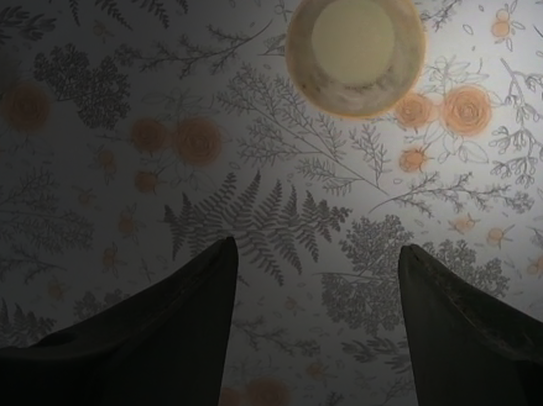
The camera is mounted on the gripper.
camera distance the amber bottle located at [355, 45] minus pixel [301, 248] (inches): -9
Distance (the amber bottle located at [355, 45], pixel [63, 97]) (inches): 12
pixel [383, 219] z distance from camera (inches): 15
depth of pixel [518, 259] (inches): 15
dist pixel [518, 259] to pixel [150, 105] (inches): 13
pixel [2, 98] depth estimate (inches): 16
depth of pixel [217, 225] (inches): 16
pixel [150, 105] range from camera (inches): 16
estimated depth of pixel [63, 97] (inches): 16
